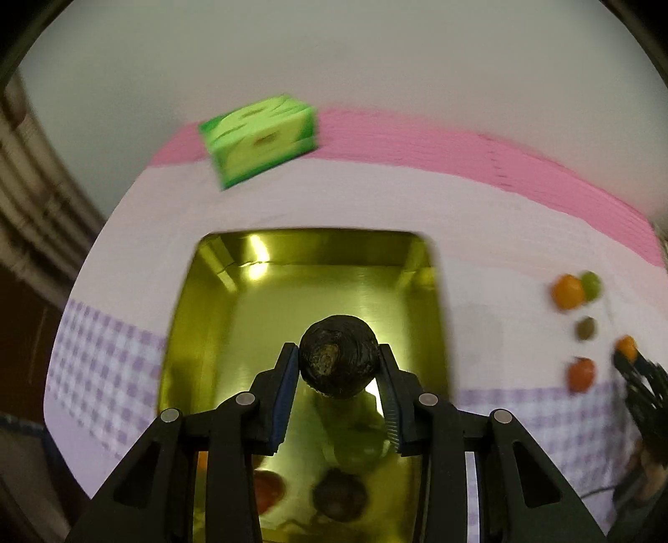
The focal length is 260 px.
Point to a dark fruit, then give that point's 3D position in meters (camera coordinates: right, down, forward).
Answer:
(340,493), at (0.003, 0.125, 0.114)

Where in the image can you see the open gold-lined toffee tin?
(196, 317)

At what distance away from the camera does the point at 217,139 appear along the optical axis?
0.748ft

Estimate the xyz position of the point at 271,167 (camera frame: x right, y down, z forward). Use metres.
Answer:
(-0.078, -0.139, 0.287)

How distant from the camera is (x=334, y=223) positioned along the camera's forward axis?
9.54 inches

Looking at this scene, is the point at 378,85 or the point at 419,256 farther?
the point at 378,85

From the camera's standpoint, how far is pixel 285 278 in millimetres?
211

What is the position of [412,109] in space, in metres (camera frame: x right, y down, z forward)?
(0.123, -0.277, 0.334)

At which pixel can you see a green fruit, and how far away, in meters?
(359, 449), 0.131 meters

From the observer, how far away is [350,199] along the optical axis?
10.13 inches

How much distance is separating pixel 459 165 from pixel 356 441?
33.3 centimetres

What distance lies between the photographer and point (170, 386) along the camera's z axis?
13.3 cm

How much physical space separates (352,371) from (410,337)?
9.6 cm

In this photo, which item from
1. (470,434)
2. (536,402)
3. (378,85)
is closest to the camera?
(470,434)

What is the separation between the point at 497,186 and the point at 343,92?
0.271 m

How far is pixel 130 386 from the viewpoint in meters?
0.164

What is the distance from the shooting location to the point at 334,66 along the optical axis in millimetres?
287

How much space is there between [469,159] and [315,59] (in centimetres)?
27.1

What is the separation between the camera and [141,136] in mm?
402

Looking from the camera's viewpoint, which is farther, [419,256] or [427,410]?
[419,256]
